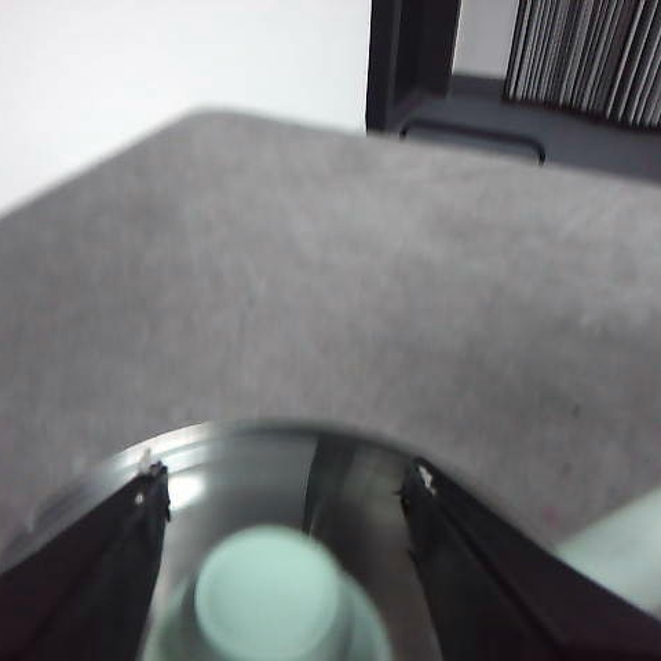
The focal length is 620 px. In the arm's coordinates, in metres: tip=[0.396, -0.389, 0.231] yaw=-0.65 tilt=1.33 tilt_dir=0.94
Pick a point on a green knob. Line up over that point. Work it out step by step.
Green knob: pixel (267, 595)
Spot straight below the gripper: (297, 520)
Error right in the image ≈ -0.006 m
Error up in the image ≈ -0.017 m
Image right, in the arm's axes = (cos(yaw), sin(yaw)) = (cos(-0.65), sin(-0.65)) = (0.796, -0.605)
Image up, in the arm's axes = (-sin(yaw), cos(yaw)) = (0.605, 0.796)
Move = error right * image right + error up * image up = -0.006 * (0.796, -0.605) + (-0.017) * (0.605, 0.796) = (-0.015, -0.010) m
Goal = tip + move = (0.396, -0.389) + (-0.015, -0.010) = (0.381, -0.399) m
Length of the move = sqrt((-0.015)^2 + (-0.010)^2) = 0.018 m
Already lined up (within 0.02 m)? 0.018 < 0.02, so yes
